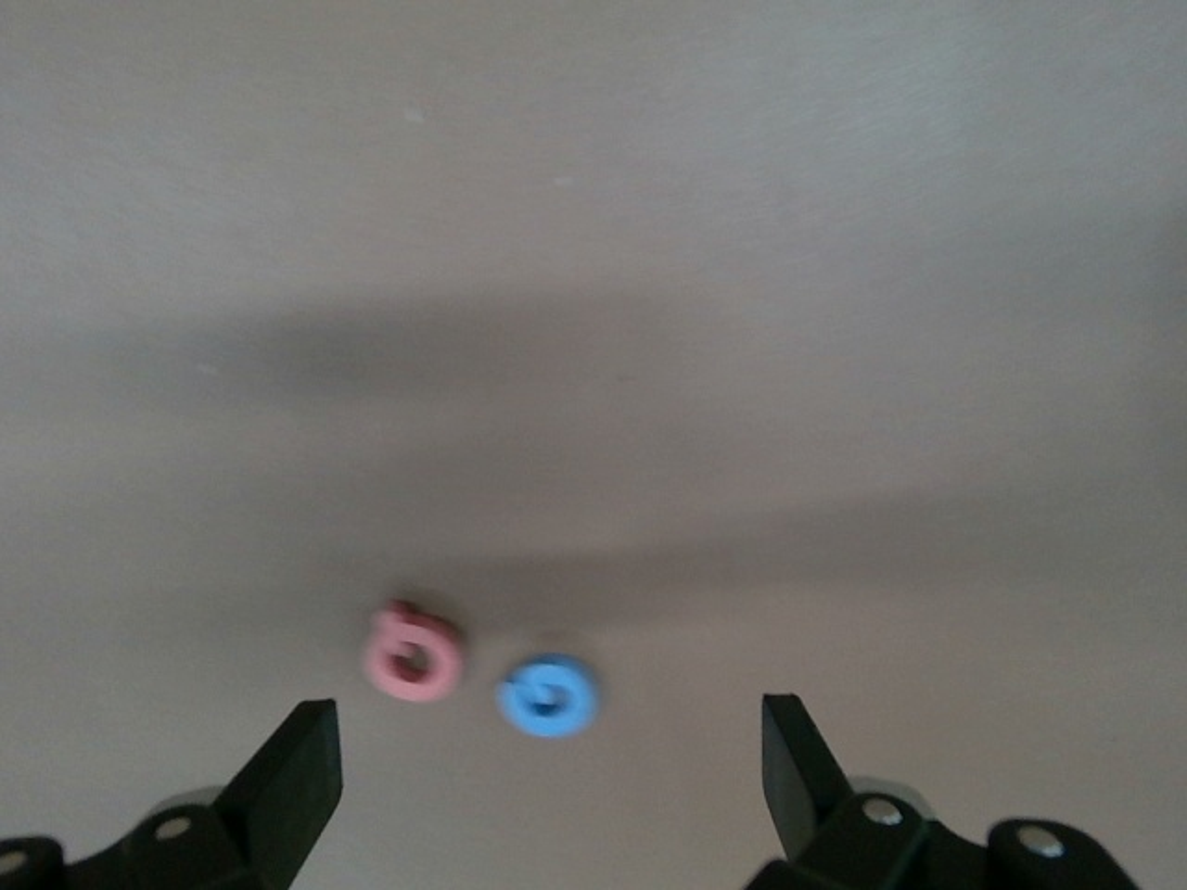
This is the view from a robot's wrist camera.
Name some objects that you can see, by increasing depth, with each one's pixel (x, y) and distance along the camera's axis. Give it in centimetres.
1. pink ring: [399, 629]; 25.7 cm
2. blue ring: [551, 694]; 26.4 cm

